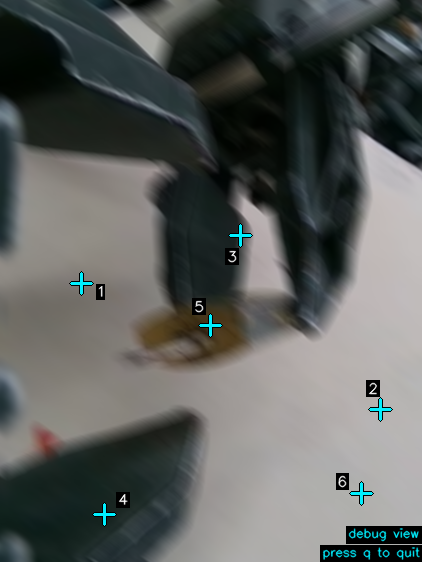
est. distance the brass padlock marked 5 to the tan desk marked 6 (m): 0.183
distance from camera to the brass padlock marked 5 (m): 0.094
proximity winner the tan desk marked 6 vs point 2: tan desk marked 6
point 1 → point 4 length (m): 0.176
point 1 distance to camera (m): 0.240
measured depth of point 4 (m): 0.072
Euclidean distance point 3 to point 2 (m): 0.181
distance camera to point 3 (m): 0.152
